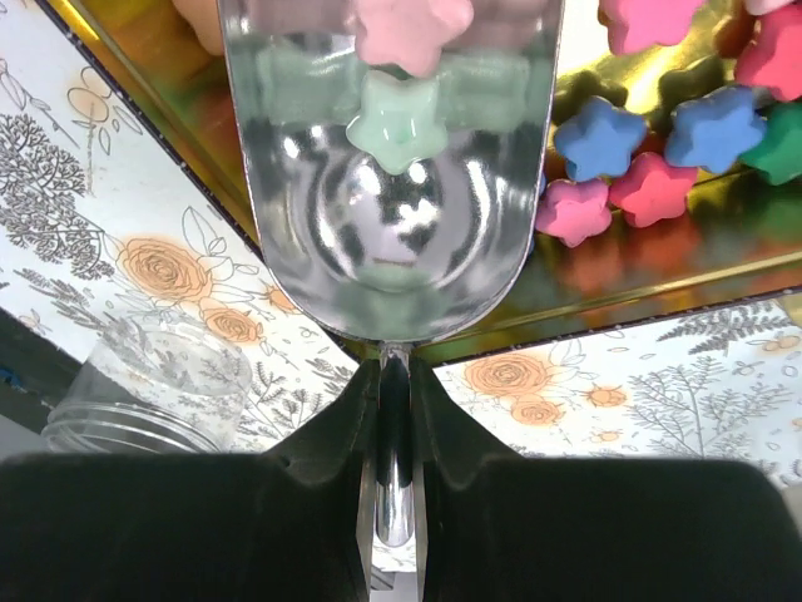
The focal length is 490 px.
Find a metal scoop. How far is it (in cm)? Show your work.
Location: (396, 257)
Endpoints: (390, 67), (390, 546)
Size in pixels = 546 - 67 = 479 px
Physical size ≈ 10.4 cm
Distance = focal length · physical size / size in pixels = 490 · 10.4 / 479 = 10.6 cm
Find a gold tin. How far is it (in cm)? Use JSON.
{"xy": [736, 247], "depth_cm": 13.8}
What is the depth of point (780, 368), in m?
0.228
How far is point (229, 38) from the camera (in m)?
0.087
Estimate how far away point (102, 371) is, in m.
0.234
